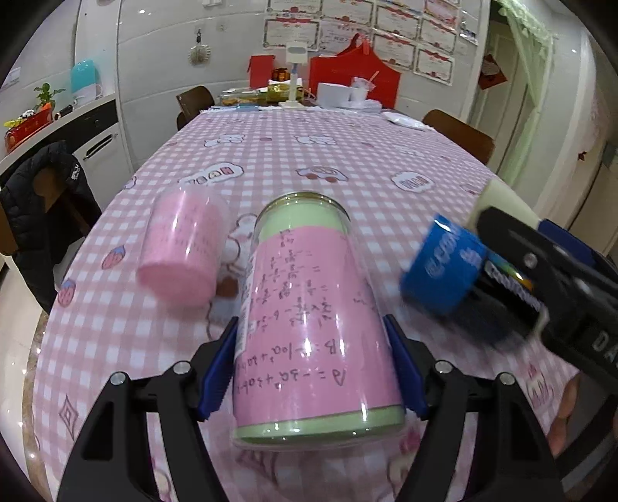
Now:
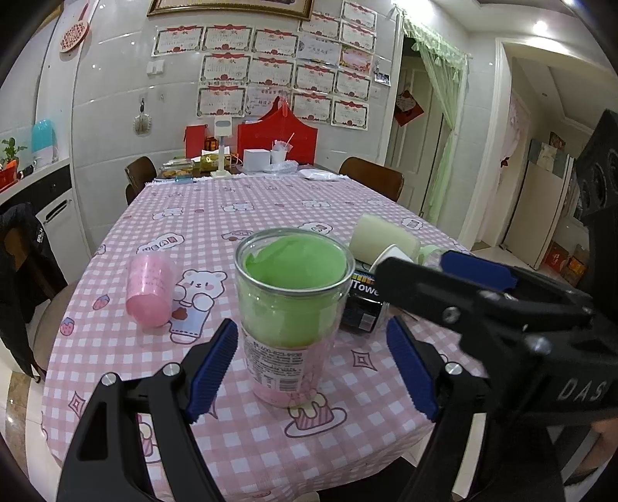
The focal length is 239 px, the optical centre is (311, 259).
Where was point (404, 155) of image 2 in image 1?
[483, 121]
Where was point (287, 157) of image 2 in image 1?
[368, 96]
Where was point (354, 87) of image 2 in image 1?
[439, 38]
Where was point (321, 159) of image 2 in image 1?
[402, 107]
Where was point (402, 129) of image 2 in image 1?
[483, 93]
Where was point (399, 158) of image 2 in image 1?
[477, 123]
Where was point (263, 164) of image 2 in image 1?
[341, 100]
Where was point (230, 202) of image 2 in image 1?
[305, 133]
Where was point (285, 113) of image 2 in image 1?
[366, 50]
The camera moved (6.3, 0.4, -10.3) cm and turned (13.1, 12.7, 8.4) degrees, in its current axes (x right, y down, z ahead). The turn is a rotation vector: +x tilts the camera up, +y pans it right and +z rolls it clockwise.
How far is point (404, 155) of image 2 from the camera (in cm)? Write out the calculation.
In image 1: (483, 121)
Lens distortion: too large to triangulate
Depth by eye ≈ 220.8 cm
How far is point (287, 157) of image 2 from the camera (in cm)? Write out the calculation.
In image 1: (368, 96)
Lens distortion: too large to triangulate
Depth by eye ≈ 115.9 cm
